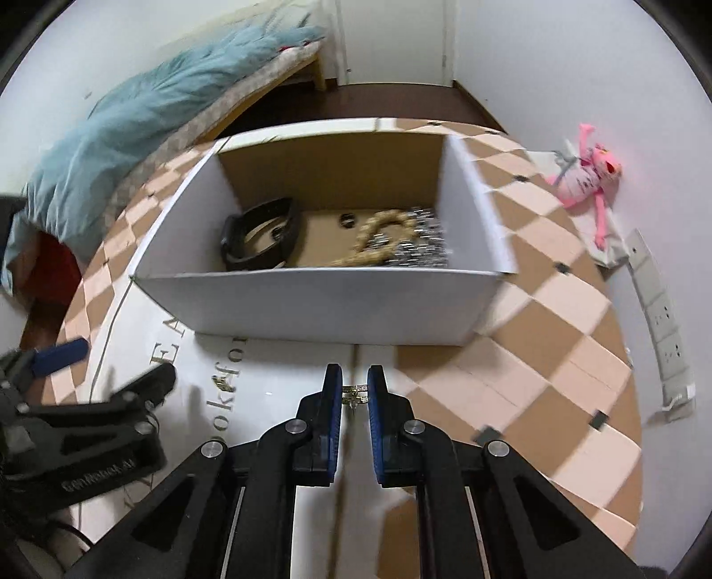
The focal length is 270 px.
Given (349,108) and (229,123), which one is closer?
(229,123)

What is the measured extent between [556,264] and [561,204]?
0.094 metres

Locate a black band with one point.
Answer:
(262,241)

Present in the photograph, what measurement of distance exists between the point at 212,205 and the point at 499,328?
0.214m

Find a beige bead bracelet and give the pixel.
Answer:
(378, 241)

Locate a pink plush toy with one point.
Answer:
[587, 178]

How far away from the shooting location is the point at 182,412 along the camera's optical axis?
139 mm

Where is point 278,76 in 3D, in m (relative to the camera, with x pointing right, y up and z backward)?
(-0.331, 0.992, -0.867)

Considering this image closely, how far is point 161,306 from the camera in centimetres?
13.4

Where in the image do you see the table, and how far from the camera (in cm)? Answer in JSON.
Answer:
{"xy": [556, 356], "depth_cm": 13.6}

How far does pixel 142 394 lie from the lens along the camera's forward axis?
9.2 centimetres

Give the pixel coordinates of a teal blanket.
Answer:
(133, 134)

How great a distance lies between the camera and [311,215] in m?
0.211

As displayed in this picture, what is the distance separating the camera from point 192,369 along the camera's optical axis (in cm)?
15.4

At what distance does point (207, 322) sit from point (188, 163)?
0.318 meters

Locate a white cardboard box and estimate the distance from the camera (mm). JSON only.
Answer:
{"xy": [320, 307], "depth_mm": 120}

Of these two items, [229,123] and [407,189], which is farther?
[229,123]

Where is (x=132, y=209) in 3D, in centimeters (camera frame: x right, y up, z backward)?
(-31.3, 13.2, -27.6)

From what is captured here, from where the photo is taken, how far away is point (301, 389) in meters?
0.144

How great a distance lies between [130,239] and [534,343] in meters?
0.401

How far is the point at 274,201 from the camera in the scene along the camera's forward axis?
199 mm

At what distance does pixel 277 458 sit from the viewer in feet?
0.198

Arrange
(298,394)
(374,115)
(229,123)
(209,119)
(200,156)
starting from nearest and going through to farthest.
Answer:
(298,394) < (200,156) < (209,119) < (229,123) < (374,115)
